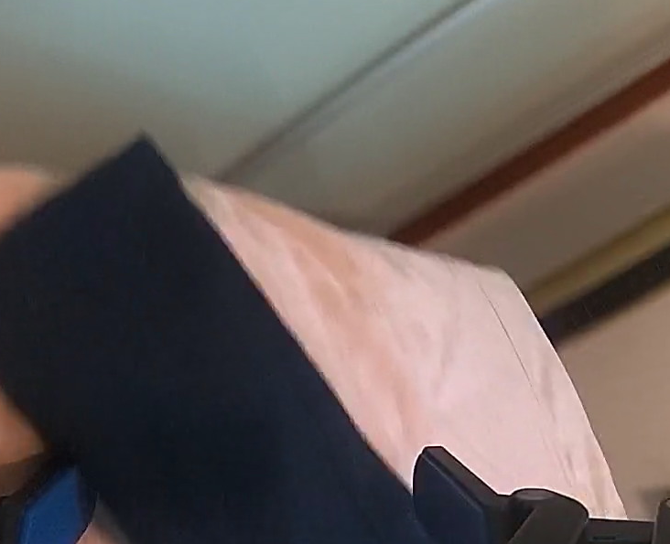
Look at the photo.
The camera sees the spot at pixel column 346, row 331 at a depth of 11 in.
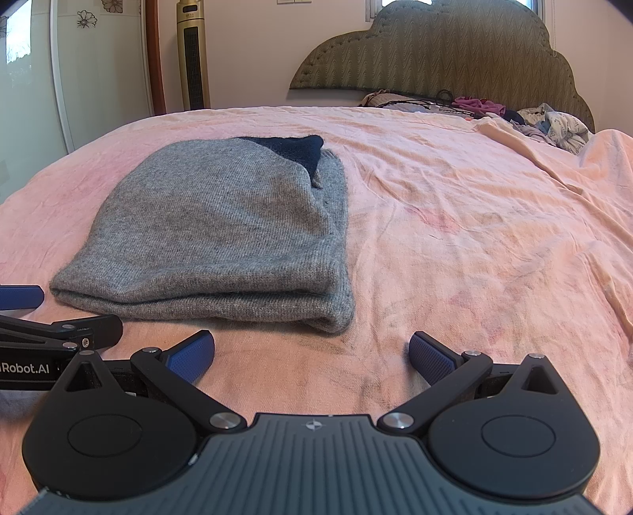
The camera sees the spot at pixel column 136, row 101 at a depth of 46 in.
